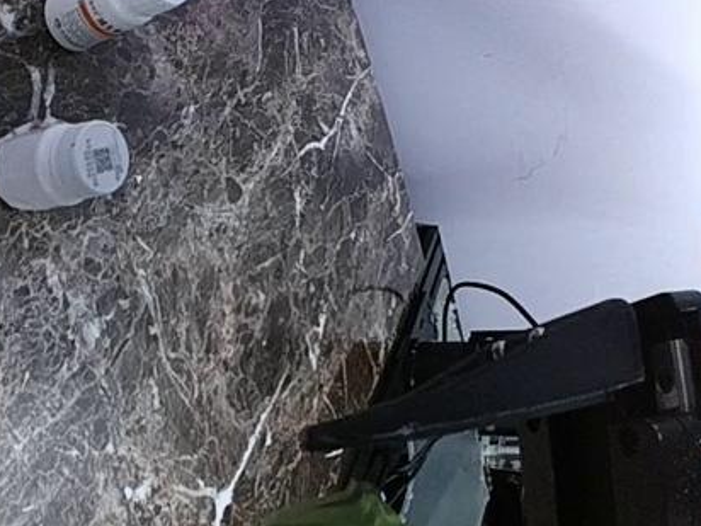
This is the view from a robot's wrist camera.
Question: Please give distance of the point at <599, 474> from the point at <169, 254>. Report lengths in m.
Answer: 0.219m

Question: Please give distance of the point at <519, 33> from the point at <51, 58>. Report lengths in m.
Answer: 0.490m

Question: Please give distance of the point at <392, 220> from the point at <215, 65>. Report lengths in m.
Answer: 0.294m

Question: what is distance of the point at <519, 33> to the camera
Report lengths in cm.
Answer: 56.8cm

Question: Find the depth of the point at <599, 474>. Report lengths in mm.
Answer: 143mm

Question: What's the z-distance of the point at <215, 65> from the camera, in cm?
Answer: 32.5cm

